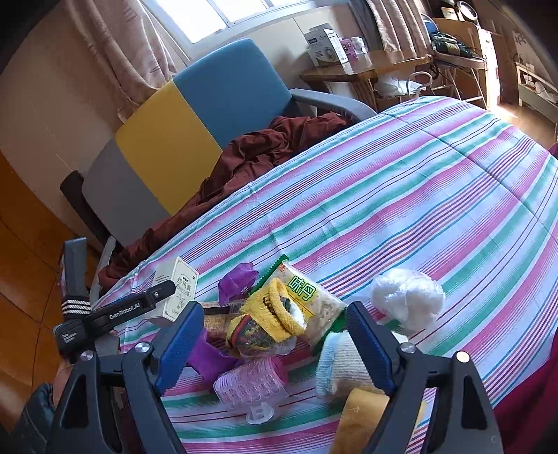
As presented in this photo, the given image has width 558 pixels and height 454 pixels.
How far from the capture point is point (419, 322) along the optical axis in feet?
0.445

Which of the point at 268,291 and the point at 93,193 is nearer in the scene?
the point at 268,291

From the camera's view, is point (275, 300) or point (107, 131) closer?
point (275, 300)

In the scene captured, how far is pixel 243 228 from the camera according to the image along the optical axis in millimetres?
339

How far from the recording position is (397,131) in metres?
0.303

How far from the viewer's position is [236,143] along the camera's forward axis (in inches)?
20.52

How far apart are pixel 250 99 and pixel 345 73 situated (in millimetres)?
392

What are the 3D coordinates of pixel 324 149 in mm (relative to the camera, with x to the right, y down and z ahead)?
(94, -175, 365)

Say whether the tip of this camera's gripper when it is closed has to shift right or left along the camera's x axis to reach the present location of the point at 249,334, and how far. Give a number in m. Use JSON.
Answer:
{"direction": "left", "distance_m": 0.021}

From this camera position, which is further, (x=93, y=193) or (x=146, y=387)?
(x=93, y=193)

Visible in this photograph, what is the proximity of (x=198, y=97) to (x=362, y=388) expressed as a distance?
0.959 meters

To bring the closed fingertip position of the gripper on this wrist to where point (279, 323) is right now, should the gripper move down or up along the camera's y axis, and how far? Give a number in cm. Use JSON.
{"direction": "down", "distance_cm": 2.8}

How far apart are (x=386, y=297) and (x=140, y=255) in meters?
0.538

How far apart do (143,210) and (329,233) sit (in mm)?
946

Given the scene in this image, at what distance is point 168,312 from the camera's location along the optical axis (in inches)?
9.64

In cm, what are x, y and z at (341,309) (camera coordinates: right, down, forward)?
(6.0, 5.9, 17.9)

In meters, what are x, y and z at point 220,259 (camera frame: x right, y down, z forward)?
(-0.083, 0.025, 0.323)

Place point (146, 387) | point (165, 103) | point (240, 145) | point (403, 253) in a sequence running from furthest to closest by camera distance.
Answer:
point (165, 103)
point (240, 145)
point (403, 253)
point (146, 387)

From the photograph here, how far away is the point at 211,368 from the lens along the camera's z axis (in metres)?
0.187

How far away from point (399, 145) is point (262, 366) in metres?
0.365

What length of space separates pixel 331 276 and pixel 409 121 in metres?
0.348

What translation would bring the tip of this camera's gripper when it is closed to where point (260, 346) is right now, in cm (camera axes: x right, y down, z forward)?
(-1.2, 4.7, 2.9)

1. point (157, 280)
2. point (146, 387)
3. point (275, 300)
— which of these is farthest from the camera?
point (157, 280)

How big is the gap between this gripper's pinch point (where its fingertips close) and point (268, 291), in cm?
5.9

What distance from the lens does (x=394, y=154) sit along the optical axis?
277 millimetres

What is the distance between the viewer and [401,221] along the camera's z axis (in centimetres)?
21.4

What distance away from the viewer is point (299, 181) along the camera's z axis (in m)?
0.342
